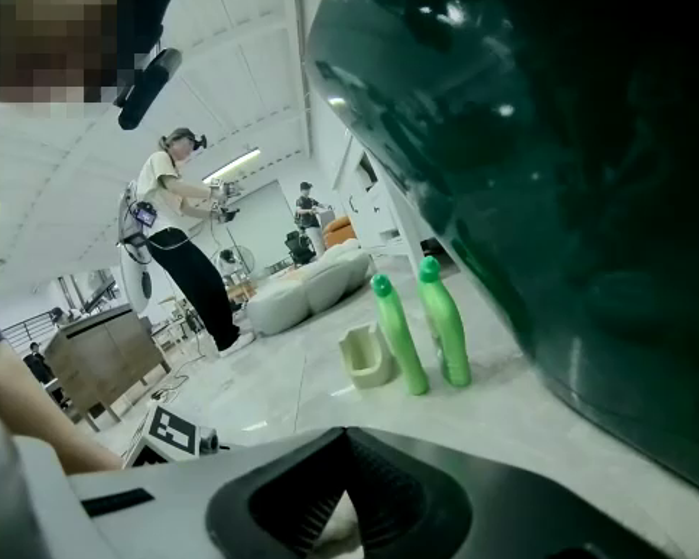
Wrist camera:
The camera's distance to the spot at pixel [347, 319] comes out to 0.936 meters.
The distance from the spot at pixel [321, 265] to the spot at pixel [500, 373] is 0.982 meters.
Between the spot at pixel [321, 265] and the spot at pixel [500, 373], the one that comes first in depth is the spot at pixel [500, 373].
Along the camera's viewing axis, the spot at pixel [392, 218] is 0.948 meters out.
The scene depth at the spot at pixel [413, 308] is 0.747 meters.
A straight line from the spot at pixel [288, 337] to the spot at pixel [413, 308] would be 0.649 meters long.
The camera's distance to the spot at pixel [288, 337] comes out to 1.051 meters.
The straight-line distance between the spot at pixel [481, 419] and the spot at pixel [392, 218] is 0.845 meters.
